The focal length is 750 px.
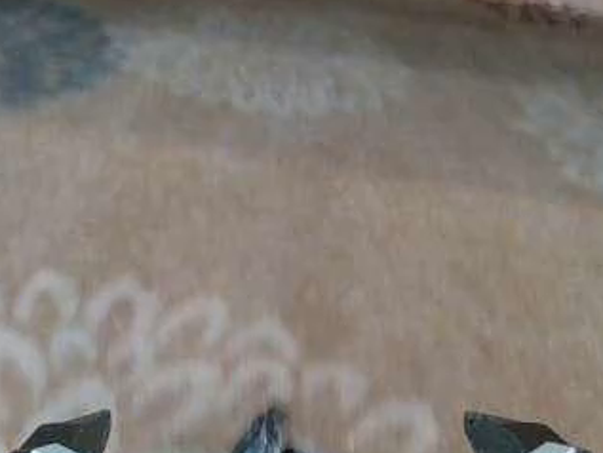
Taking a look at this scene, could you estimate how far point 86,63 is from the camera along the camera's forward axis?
727mm

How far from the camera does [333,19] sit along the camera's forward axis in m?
0.987

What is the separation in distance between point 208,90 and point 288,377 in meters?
0.394

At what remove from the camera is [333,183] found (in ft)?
1.940

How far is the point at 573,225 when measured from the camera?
59.4 centimetres

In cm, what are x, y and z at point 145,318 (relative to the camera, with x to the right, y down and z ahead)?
(-8.8, 5.2, 41.4)

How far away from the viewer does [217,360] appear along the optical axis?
1.298 feet

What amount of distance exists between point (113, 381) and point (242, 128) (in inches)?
13.07

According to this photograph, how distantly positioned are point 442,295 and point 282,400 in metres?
0.151

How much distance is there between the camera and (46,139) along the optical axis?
57.9cm

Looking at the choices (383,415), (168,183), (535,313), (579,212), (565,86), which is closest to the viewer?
(383,415)

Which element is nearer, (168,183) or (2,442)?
(2,442)

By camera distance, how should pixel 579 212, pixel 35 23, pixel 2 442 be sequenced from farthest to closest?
pixel 35 23, pixel 579 212, pixel 2 442

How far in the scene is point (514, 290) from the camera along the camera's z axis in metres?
0.501

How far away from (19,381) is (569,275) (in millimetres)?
370

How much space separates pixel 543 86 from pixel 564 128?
4.82 inches

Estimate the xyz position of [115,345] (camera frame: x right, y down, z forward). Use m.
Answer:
(-0.100, 0.064, 0.391)

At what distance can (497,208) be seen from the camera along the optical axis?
600mm

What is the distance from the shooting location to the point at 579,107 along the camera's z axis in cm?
83.9

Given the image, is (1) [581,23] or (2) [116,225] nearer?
(2) [116,225]

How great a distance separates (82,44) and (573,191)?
1.648ft

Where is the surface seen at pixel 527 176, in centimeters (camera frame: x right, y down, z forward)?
(19.5, -4.3, 66.2)

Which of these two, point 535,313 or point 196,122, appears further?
point 196,122
